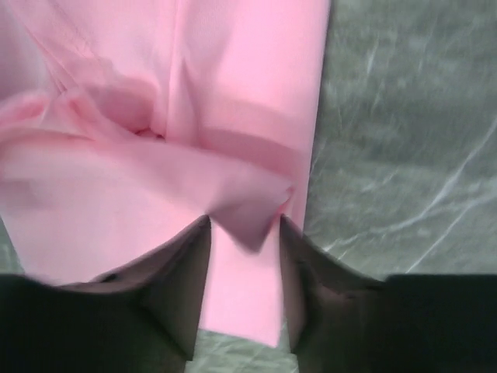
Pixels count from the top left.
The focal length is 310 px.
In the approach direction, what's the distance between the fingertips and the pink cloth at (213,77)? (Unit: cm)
That'd be 7.4 cm.
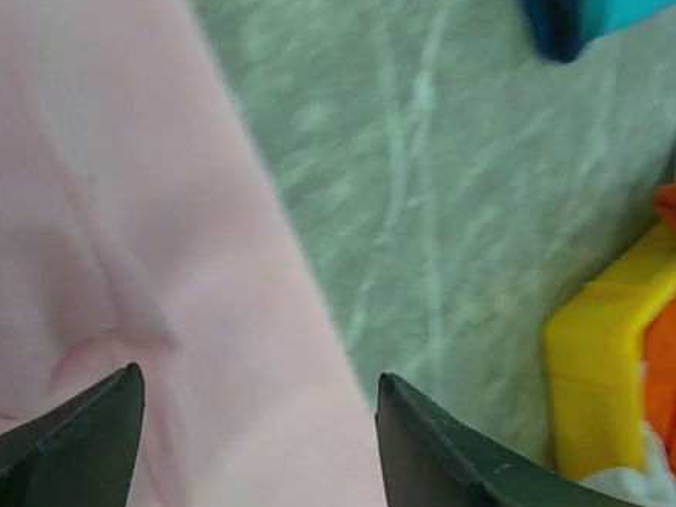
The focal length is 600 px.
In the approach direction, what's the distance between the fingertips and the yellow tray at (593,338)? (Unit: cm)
That'd be 14.1 cm.
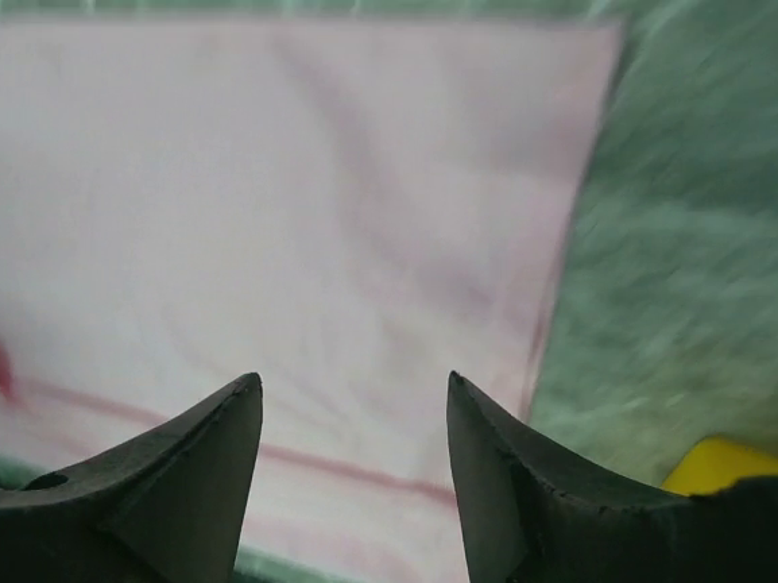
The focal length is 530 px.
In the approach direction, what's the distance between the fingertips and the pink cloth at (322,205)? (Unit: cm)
That'd be 11.0 cm.
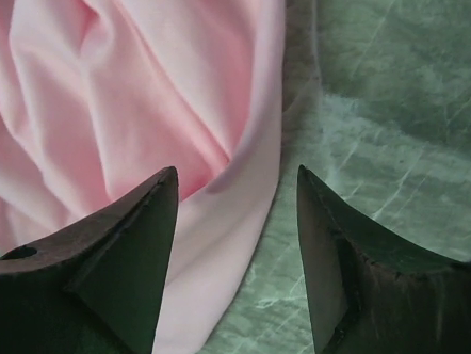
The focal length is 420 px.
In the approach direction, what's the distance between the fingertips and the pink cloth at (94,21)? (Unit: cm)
That'd be 7.4 cm.
